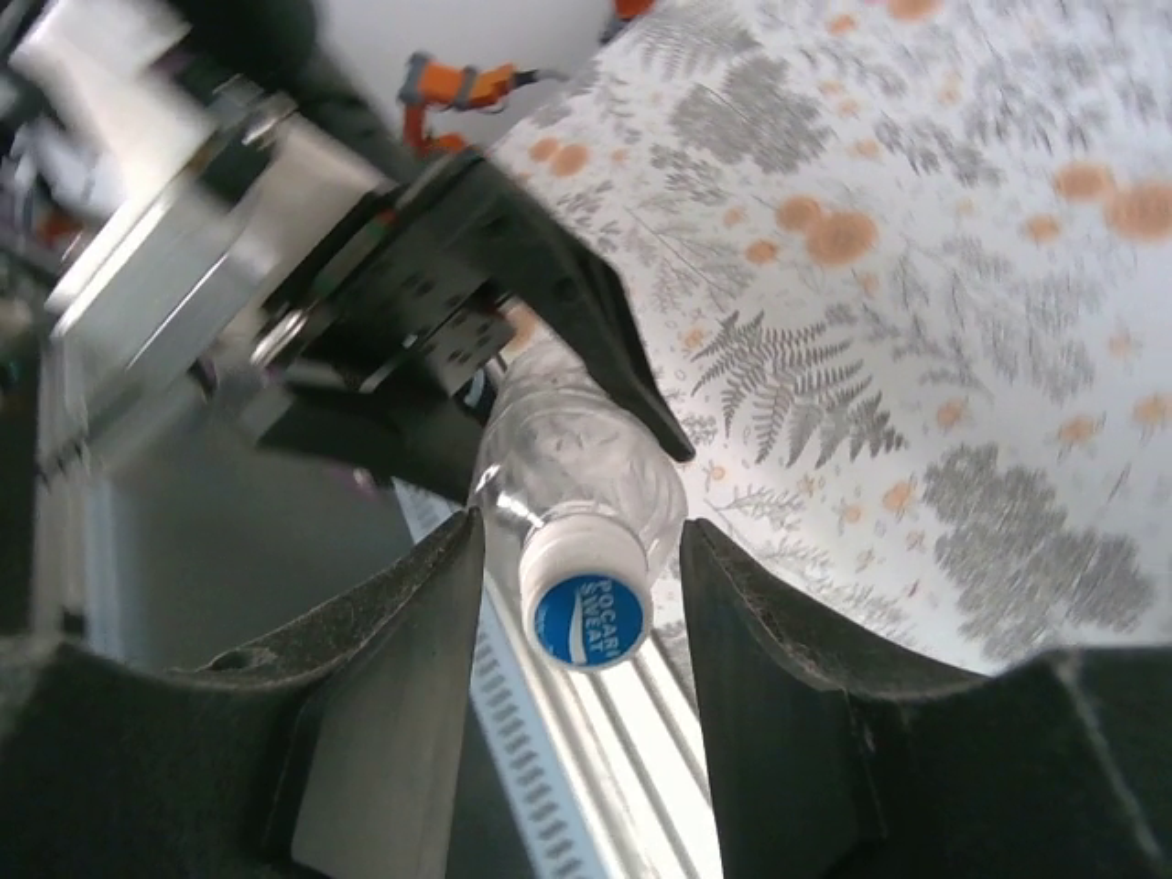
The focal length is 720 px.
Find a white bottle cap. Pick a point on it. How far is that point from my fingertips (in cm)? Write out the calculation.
Where the fingertips would meet: at (581, 529), depth ≈ 14.9 cm
White bottle cap: at (588, 608), depth ≈ 15.9 cm
Forward = object depth - fingertip depth = 15.9 - 14.9 = 1.0 cm
Right of the fingertips ≈ 0.2 cm
Down from the fingertips ≈ 1.9 cm
Total distance = √(forward² + right² + down²) = √(1.0² + 0.2² + 1.9²) = 2.2 cm
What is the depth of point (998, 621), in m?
0.365
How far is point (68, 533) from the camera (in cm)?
81.3
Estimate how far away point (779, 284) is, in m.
0.508
